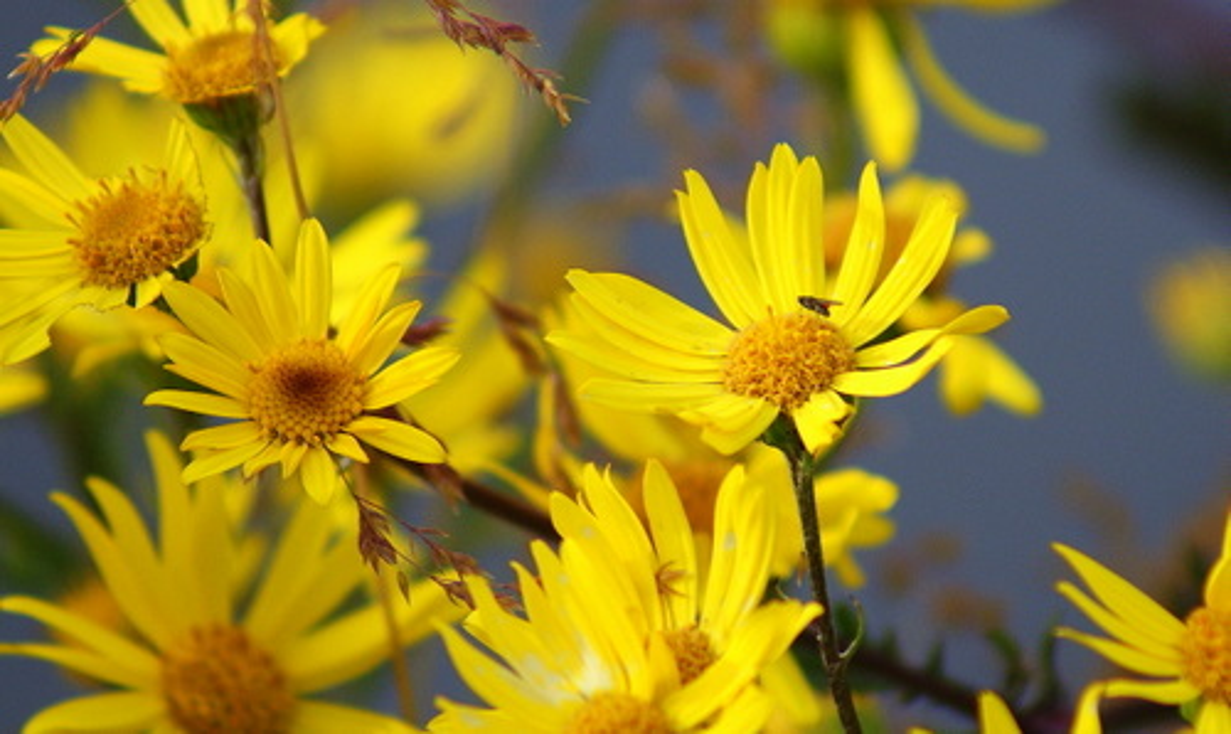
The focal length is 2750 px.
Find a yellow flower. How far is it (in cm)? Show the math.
Position in the image: (771, 314)
Edges: (555, 343), (1003, 309)
Apparent span = sqrt((1003 - 555)**2 + (343 - 309)**2) = 449 px
Physical span ~ 2.7 cm
Distance = focal length * physical span / apparent span = 2750 * 2.7 / 449 = 16.5 cm
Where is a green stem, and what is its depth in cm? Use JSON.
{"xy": [254, 181], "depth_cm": 17.4}
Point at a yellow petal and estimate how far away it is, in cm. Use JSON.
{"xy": [860, 252], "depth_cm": 16.5}
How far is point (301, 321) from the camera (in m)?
0.159
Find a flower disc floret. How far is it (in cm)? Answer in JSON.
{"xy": [136, 230], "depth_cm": 16.5}
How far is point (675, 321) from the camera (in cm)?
16.6
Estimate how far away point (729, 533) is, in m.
0.155
